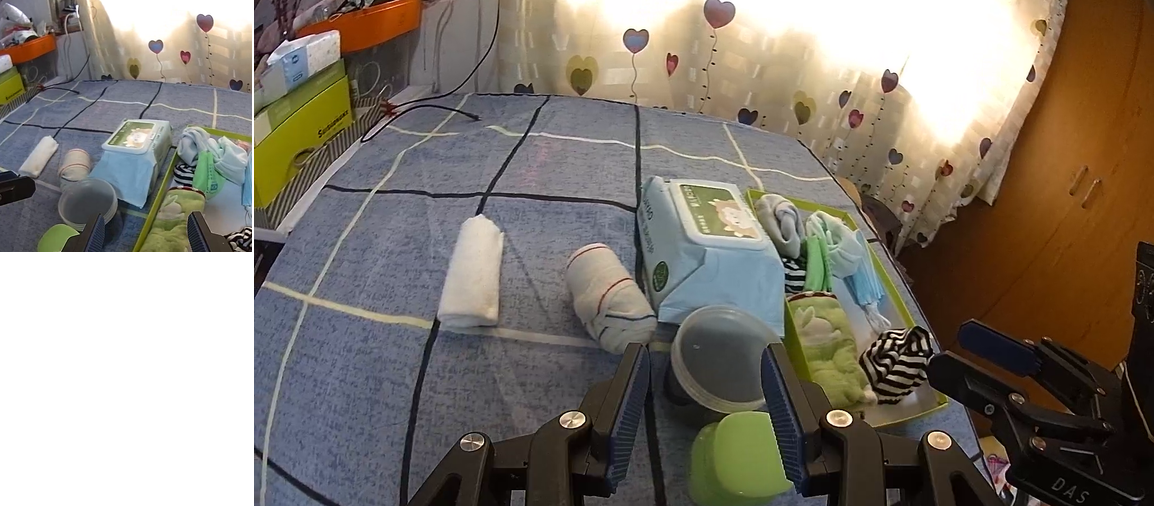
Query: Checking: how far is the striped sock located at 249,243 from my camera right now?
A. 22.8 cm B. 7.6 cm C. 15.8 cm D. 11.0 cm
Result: C
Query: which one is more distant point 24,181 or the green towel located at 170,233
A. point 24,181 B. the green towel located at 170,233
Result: B
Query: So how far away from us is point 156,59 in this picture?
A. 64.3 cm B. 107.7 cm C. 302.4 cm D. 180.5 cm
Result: A
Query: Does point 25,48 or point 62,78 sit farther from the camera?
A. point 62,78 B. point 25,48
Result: A
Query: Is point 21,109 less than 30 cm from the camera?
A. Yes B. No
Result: B
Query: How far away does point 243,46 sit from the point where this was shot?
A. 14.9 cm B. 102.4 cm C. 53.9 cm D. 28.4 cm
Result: C
